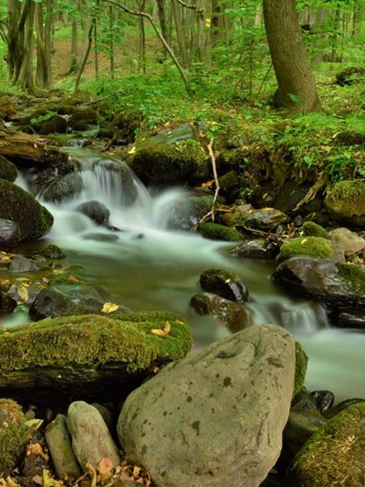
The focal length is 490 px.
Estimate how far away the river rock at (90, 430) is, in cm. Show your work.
Endpoints: (81, 400), (111, 468)
Physical size ≈ 40.3 cm
Size in the image = √((111 − 81)² + (468 − 400)²) = 74 px
Depth = focal length × physical size ÷ size in the image = 490 × 40.3 ÷ 74 = 266.9 cm
